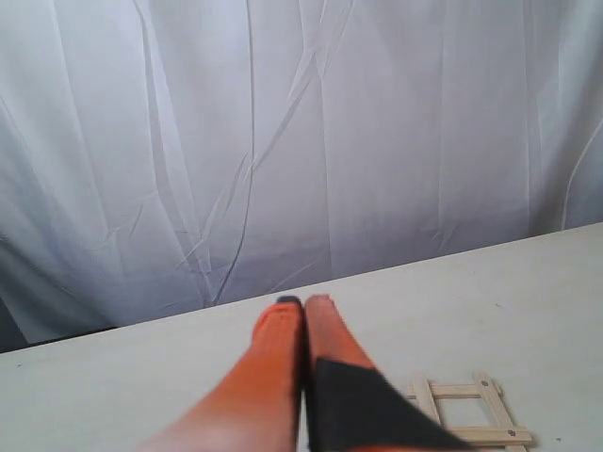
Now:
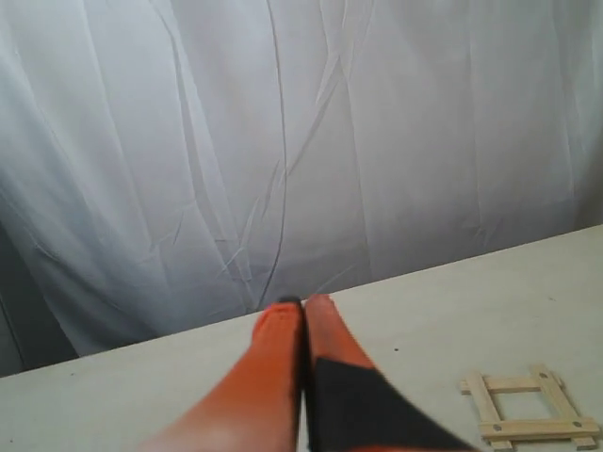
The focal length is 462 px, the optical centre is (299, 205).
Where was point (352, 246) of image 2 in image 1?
[314, 243]
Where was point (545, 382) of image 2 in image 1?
[486, 390]
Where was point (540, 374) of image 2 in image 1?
[481, 381]
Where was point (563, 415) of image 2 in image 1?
[500, 423]
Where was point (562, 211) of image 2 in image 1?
[516, 219]
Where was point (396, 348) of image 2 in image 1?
hidden
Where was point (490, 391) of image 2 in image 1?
[434, 396]
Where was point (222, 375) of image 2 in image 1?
[174, 371]
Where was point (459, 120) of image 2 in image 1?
[425, 125]
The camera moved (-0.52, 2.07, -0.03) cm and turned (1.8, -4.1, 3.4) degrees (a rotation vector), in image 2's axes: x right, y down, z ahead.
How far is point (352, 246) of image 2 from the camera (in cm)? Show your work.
Match in image 1: (314, 243)
Lens distortion: small
With the camera's turn undone = (314, 243) rotated by (-1.8, 4.1, -3.4) degrees = (350, 256)
Shift in y = 256 - 246 = 10 px
Pixels from centre = 256 - 205 = 51 px
Depth = (focal length * move down - pixels from centre * move ahead) / shift = (462 * 2.07 - 51 * (-0.03)) / 10 = (956.34 - (-1.53)) / 10 = 957.87 / 10 = 95.8 cm
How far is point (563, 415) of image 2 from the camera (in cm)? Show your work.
Match in image 1: (500, 423)
Lens distortion: small
With the camera's turn undone = (500, 423) rotated by (-1.8, 4.1, -3.4) degrees = (558, 435)
Shift in y = 435 - 415 = 20 px
Pixels from centre = 435 - 205 = 230 px
Depth = (focal length * move down - pixels from centre * move ahead) / shift = (462 * 2.07 - 230 * (-0.03)) / 20 = (956.34 - (-6.9)) / 20 = 963.24 / 20 = 48.2 cm
